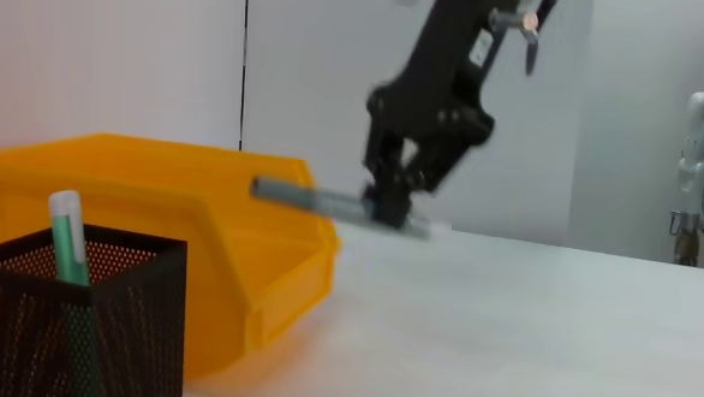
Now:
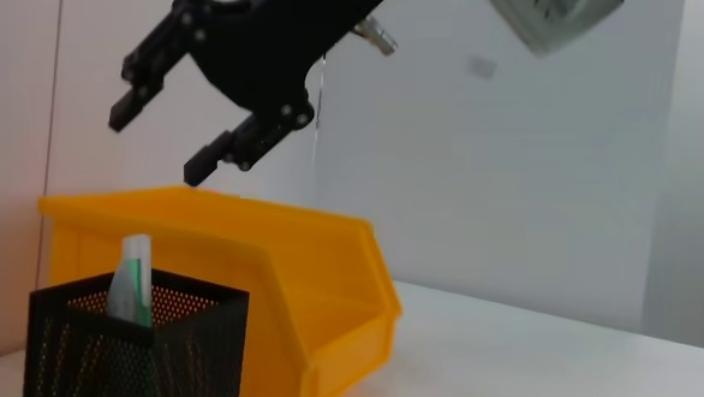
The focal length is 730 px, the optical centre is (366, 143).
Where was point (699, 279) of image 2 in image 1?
[619, 189]
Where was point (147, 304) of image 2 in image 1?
[81, 261]
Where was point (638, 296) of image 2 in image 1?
[564, 212]
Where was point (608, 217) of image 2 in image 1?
[534, 138]
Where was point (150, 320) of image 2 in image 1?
[86, 276]
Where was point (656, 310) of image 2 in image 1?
[580, 221]
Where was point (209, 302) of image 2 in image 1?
[146, 254]
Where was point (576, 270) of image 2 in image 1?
[505, 191]
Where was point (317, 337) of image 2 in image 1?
[259, 276]
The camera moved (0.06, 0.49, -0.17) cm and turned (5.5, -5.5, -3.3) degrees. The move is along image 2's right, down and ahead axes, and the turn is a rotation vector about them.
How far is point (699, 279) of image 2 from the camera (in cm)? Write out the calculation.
Same point in image 1: (619, 189)
Lens distortion: small
Without the rotation = (619, 189) rotated by (-5.5, 5.5, 3.3) degrees = (699, 281)
Shift in y = 281 − 279 = 2 px, too small to triangulate
Depth by eye ≈ 216.4 cm
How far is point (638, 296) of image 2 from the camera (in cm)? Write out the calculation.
Same point in image 1: (564, 212)
Lens distortion: small
Without the rotation = (564, 212) rotated by (-5.5, 5.5, 3.3) degrees = (638, 301)
Shift in y = 301 − 296 = 5 px, too small to triangulate
Depth by eye ≈ 76.7 cm
